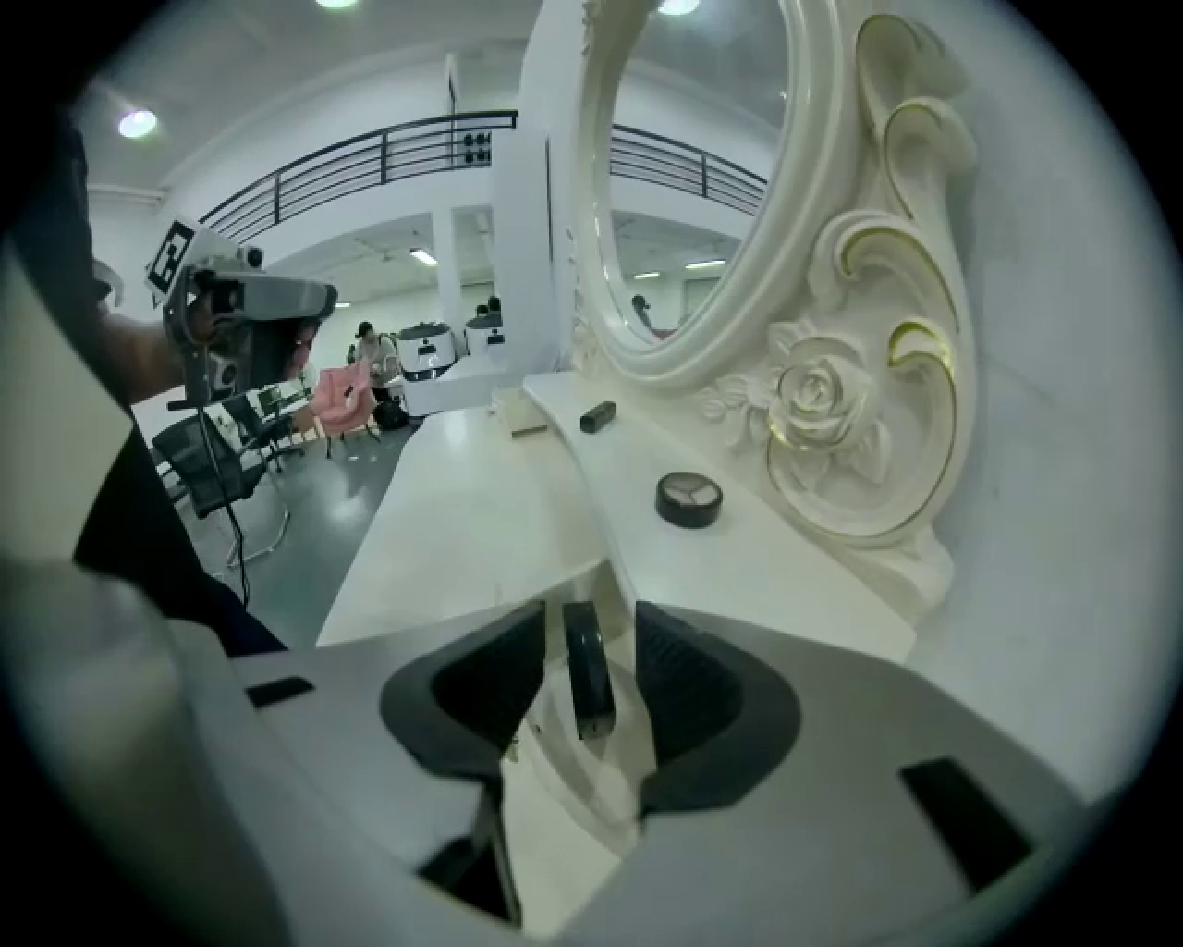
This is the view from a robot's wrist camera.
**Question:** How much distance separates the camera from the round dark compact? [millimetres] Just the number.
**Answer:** 194

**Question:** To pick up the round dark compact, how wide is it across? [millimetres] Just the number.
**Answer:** 47

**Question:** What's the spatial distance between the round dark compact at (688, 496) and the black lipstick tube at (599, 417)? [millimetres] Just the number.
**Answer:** 179

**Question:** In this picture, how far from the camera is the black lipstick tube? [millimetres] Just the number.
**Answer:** 341

